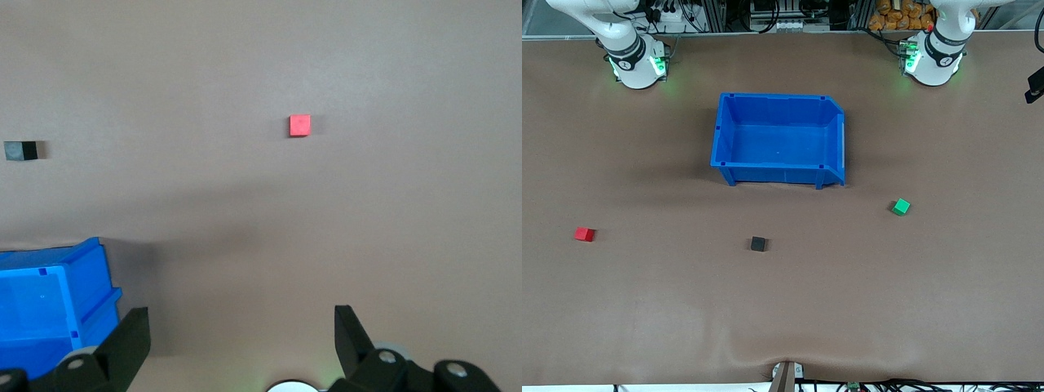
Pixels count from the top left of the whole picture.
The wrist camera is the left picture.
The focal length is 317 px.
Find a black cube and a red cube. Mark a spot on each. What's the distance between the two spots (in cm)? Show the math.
Black cube: at (20, 150), depth ≈ 59.7 cm
Red cube: at (299, 125), depth ≈ 55.2 cm
Difference in the image plane ≈ 52.8 cm
Depth difference = 59.7 − 55.2 = 4.5 cm
Total distance = √(difference in the image plane² + depth difference²) = √(52.8² + 4.5²) = 53.0 cm
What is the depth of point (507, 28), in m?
0.526
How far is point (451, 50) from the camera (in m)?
0.538
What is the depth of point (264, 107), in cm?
57.8
